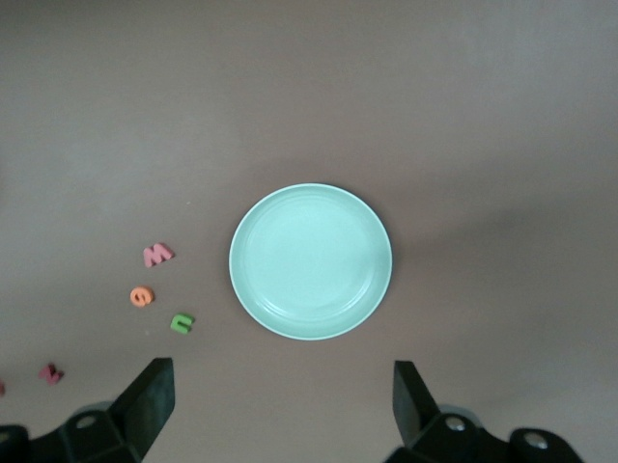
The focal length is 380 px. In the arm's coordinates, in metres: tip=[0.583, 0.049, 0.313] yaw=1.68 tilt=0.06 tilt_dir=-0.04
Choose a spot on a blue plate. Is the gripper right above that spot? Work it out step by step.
Blue plate: pixel (312, 256)
Where the gripper would land: (302, 237)
Error right in the image ~ 0.012 m
Error up in the image ~ -0.024 m
Image right, in the arm's axes = (cos(yaw), sin(yaw)) = (cos(1.68), sin(1.68)) = (-0.109, 0.994)
Image up, in the arm's axes = (-sin(yaw), cos(yaw)) = (-0.994, -0.109)
Move = error right * image right + error up * image up = 0.012 * (-0.109, 0.994) + (-0.024) * (-0.994, -0.109) = (0.023, 0.015) m
New position = tip + move = (0.583, 0.049) + (0.023, 0.015) = (0.606, 0.064) m
Distance to move = sqrt(0.023**2 + 0.015**2) = 0.027 m
Lined up (within 0.02 m)? 0.027 >= 0.02, so no
